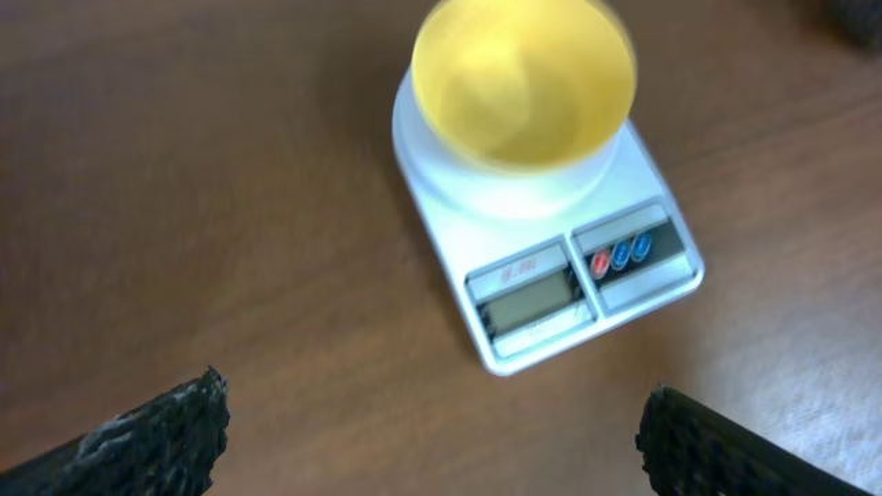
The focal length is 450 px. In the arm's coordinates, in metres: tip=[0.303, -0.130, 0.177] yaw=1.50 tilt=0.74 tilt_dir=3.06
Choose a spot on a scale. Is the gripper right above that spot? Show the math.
Scale: at (568, 252)
Spot straight below the gripper: (436, 390)
Error right in the image ~ 0.080 m
Error up in the image ~ 0.081 m
Image right, in the arm's axes = (cos(yaw), sin(yaw)) = (cos(1.50), sin(1.50)) = (0.071, 0.997)
Image up, in the arm's axes = (-sin(yaw), cos(yaw)) = (-0.997, 0.071)
Move = error right * image right + error up * image up = 0.080 * (0.071, 0.997) + 0.081 * (-0.997, 0.071) = (-0.075, 0.086) m
Target = tip + move = (0.303, -0.130) + (-0.075, 0.086) = (0.228, -0.044) m
Length of the move = sqrt((-0.075)**2 + 0.086**2) = 0.114 m
Lined up (within 0.02 m)? 0.114 >= 0.02, so no
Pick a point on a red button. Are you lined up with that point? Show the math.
Red button: at (601, 256)
Spot straight below the gripper: (436, 390)
Error right in the image ~ 0.101 m
Error up in the image ~ 0.079 m
Image right, in the arm's axes = (cos(yaw), sin(yaw)) = (cos(1.50), sin(1.50)) = (0.071, 0.997)
Image up, in the arm's axes = (-sin(yaw), cos(yaw)) = (-0.997, 0.071)
Move = error right * image right + error up * image up = 0.101 * (0.071, 0.997) + 0.079 * (-0.997, 0.071) = (-0.072, 0.106) m
Target = tip + move = (0.303, -0.130) + (-0.072, 0.106) = (0.231, -0.024) m
Length of the move = sqrt((-0.072)**2 + 0.106**2) = 0.128 m
Lined up (within 0.02 m)? 0.128 >= 0.02, so no
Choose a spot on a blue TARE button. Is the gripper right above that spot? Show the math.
Blue TARE button: at (641, 247)
Spot straight below the gripper: (436, 390)
Error right in the image ~ 0.127 m
Error up in the image ~ 0.086 m
Image right, in the arm's axes = (cos(yaw), sin(yaw)) = (cos(1.50), sin(1.50)) = (0.071, 0.997)
Image up, in the arm's axes = (-sin(yaw), cos(yaw)) = (-0.997, 0.071)
Move = error right * image right + error up * image up = 0.127 * (0.071, 0.997) + 0.086 * (-0.997, 0.071) = (-0.077, 0.133) m
Target = tip + move = (0.303, -0.130) + (-0.077, 0.133) = (0.226, 0.003) m
Length of the move = sqrt((-0.077)**2 + 0.133**2) = 0.154 m
Lined up (within 0.02 m)? 0.154 >= 0.02, so no
